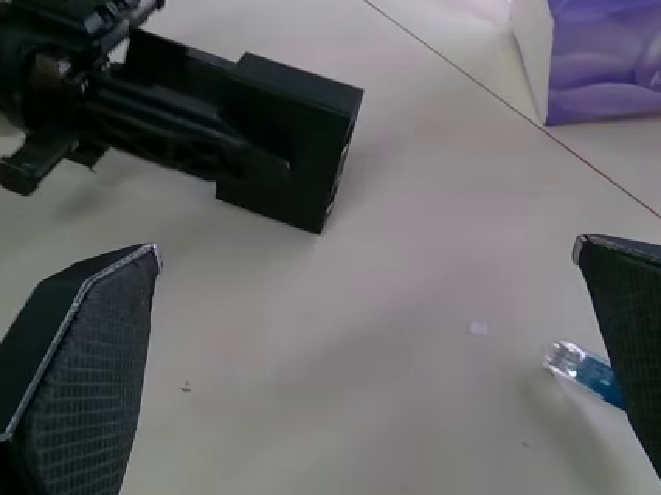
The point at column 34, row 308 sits 7.2 cm from the camera.
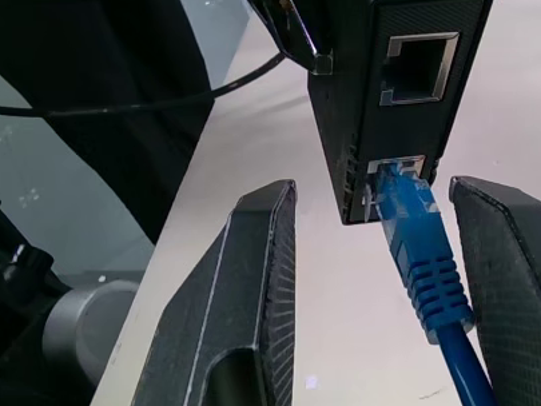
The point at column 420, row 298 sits 9.4 cm from the camera.
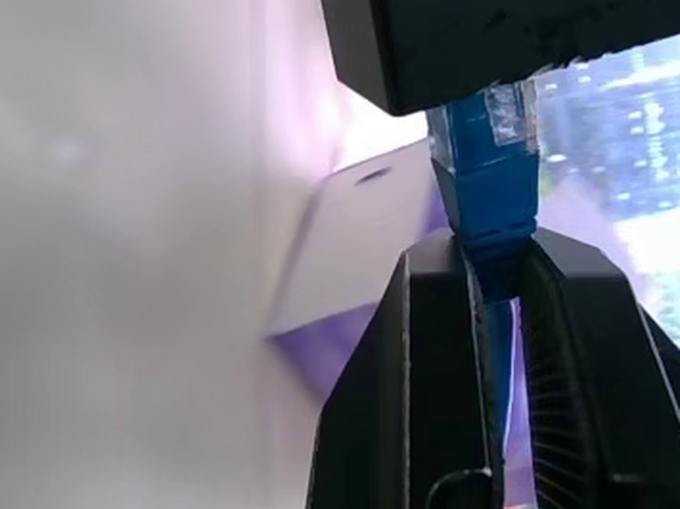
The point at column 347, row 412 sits 6.8 cm from the camera.
